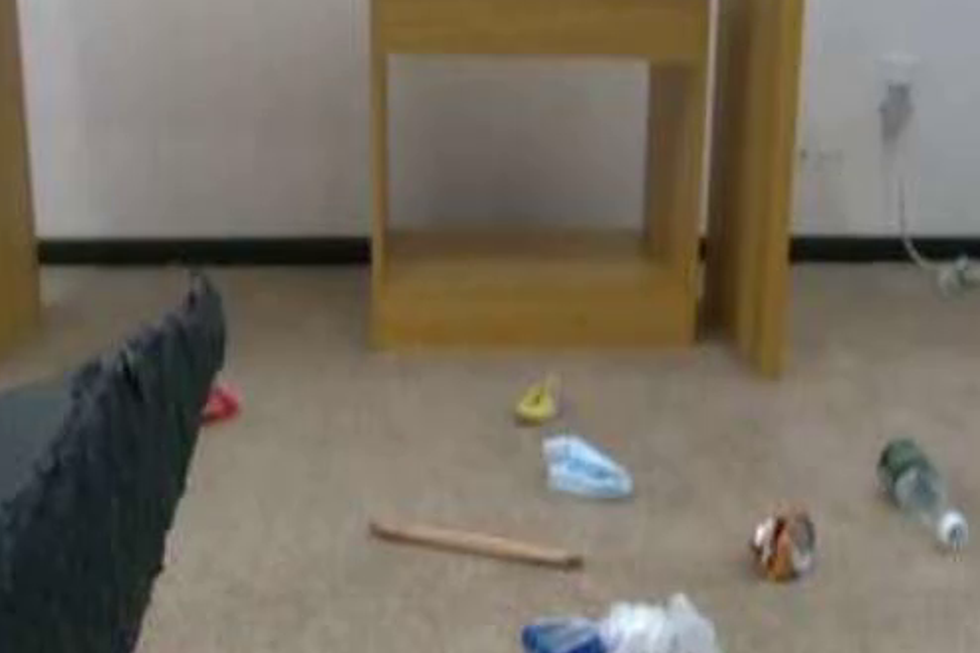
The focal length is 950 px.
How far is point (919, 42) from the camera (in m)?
2.211
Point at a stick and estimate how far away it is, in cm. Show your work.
Position in the image: (411, 534)
Endpoints: (369, 527), (582, 561)
Span in pixels = √((582 - 369)² + (561 - 527)²) = 216 px
Real span ≈ 26.3 cm
Depth = focal length × real span / span in pixels = 950 × 26.3 / 216 = 115.7 cm
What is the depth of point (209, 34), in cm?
201.6
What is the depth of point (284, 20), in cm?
203.1
